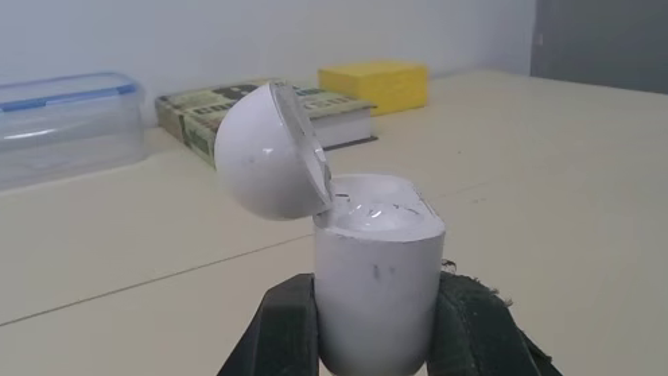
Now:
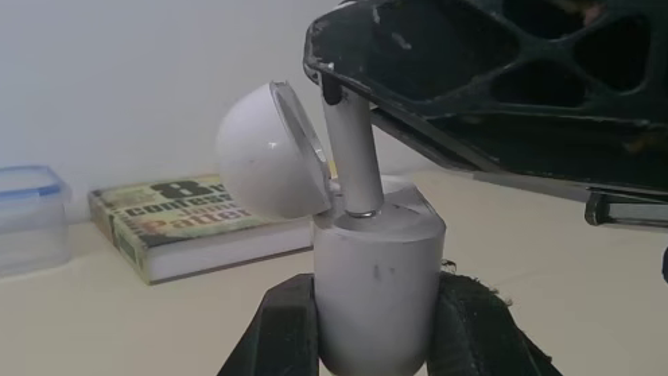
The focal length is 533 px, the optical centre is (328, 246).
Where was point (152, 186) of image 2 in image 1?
[214, 90]
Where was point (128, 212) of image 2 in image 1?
[196, 111]
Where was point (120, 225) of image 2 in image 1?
[191, 122]
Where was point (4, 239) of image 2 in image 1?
[90, 136]
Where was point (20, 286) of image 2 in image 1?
[108, 178]
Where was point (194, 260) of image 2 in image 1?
hidden
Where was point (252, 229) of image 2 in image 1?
[314, 121]
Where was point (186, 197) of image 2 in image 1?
hidden
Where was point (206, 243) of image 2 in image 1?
hidden
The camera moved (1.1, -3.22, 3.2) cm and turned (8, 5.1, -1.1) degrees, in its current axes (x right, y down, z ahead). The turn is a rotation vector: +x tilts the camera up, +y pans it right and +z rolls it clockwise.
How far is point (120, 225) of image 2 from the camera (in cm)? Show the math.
Same point in image 1: (191, 122)
Lens distortion: small
With the camera's turn undone = (191, 122) rotated by (-8, -5.1, 1.1) degrees = (145, 193)
Disparity in y = 193 − 225 = -32 px
Pixels from centre = 193 − 246 = -53 px
Depth = (focal length × move down − pixels from centre × move ahead) / disparity = (533 × (-3.22) − (-53) × 3.2) / (-32) = (-1716.26 − (-169.6)) / (-32) = -1546.66 / (-32) = 48.3 cm
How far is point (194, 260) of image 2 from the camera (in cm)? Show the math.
Same point in image 1: hidden, so can't triangulate
Depth by eye ≈ 44.1 cm
